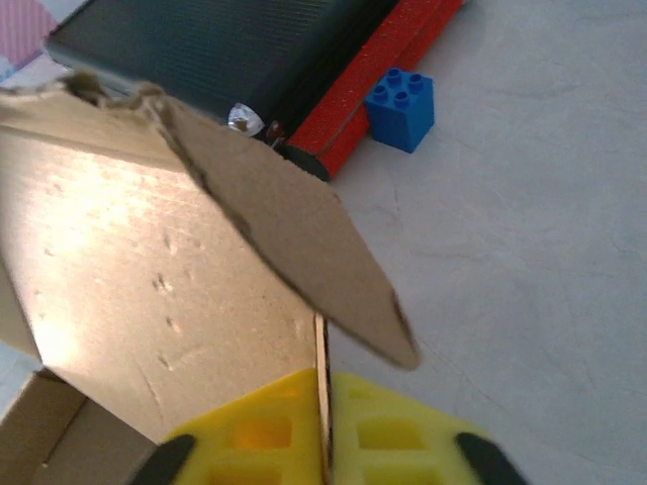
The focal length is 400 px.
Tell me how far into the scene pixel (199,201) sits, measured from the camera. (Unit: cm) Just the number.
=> 9.3
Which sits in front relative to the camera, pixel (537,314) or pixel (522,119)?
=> pixel (537,314)
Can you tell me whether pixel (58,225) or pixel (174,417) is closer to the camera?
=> pixel (58,225)
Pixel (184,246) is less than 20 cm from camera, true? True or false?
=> True
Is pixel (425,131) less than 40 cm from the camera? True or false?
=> True
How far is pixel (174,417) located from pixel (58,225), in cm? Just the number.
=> 8.3
